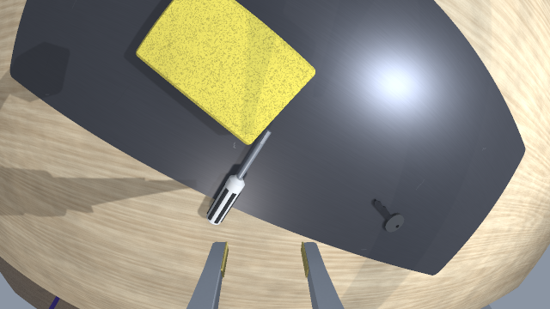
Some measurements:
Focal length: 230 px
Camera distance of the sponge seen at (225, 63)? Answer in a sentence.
That's 11.7 centimetres.

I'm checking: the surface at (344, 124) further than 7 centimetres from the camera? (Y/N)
Y.

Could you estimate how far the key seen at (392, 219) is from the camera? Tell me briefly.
About 19.4 centimetres.

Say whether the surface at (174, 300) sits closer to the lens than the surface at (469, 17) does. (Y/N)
N.

